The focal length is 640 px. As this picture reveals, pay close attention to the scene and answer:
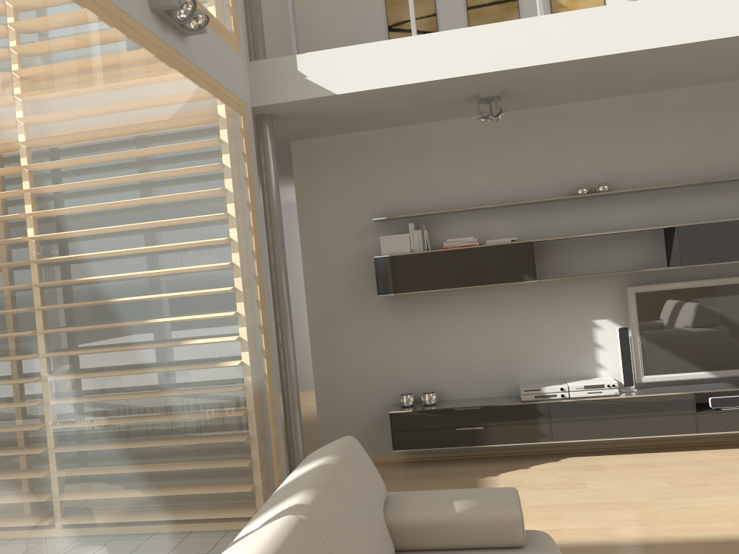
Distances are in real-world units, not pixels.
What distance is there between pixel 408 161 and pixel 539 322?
1.66 m

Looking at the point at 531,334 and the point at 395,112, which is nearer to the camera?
the point at 395,112

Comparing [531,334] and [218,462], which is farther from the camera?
[531,334]

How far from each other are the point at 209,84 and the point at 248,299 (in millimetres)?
1246

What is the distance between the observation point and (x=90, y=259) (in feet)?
7.46

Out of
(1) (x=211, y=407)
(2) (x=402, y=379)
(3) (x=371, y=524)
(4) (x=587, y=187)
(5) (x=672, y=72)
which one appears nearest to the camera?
(3) (x=371, y=524)

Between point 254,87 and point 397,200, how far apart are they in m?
1.52

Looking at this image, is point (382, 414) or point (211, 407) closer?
point (211, 407)

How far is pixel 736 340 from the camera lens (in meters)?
4.72

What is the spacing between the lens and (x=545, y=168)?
5.02m

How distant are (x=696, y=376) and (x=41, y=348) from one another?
14.6 feet

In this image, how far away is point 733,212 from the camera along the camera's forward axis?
480 centimetres

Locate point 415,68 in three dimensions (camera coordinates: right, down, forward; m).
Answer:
(0.29, -1.33, 4.07)

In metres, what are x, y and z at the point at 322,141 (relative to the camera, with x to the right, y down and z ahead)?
(-0.39, -1.12, 5.29)

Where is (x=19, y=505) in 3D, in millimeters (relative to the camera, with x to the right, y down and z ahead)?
(-994, 649, 1819)

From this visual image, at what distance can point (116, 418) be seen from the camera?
7.67 feet

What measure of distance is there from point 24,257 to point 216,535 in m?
1.76

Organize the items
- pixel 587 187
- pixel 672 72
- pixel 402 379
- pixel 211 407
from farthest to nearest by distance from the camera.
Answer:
pixel 402 379 > pixel 587 187 > pixel 672 72 > pixel 211 407

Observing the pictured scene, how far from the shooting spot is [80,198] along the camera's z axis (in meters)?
2.25

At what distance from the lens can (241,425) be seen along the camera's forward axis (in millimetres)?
3522

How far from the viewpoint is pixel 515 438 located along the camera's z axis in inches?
188

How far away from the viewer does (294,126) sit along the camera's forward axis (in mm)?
4858

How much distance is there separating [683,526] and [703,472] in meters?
0.97
